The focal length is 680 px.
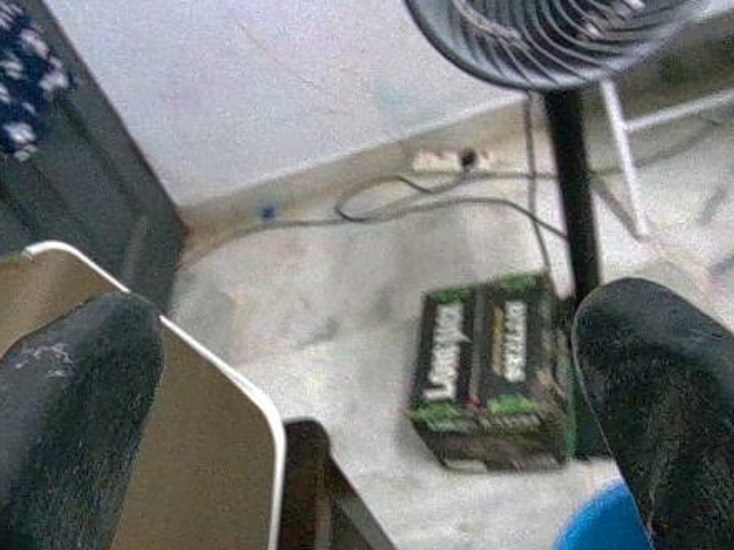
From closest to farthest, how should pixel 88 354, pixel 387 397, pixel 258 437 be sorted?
pixel 88 354 < pixel 258 437 < pixel 387 397

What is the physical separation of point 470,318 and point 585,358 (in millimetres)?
855

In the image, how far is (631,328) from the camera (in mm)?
91

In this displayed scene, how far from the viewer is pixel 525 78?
0.56 meters

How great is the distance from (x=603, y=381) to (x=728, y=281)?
107.0cm

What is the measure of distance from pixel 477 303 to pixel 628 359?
88.2 cm

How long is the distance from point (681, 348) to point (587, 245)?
0.78 m

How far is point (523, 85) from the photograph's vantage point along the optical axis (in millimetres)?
556

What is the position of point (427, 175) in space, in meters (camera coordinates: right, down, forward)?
(0.126, -0.209, 1.443)

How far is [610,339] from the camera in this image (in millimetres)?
96

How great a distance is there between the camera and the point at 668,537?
0.08 meters

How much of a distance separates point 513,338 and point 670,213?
1.505ft

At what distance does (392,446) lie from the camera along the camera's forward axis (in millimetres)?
1017

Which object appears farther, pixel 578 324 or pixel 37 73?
pixel 37 73

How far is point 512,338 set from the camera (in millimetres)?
902

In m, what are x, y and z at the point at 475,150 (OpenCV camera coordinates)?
(0.226, -0.260, 1.439)

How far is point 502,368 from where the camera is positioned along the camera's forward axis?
0.88 meters

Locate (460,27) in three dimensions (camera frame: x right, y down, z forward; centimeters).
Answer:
(7.4, -19.5, 54.3)

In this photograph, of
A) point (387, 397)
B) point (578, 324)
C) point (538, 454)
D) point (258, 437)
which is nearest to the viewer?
point (578, 324)

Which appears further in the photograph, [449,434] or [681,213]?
[681,213]

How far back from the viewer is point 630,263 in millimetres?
1122

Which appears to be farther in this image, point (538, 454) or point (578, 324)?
point (538, 454)

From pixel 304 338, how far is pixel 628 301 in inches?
45.01
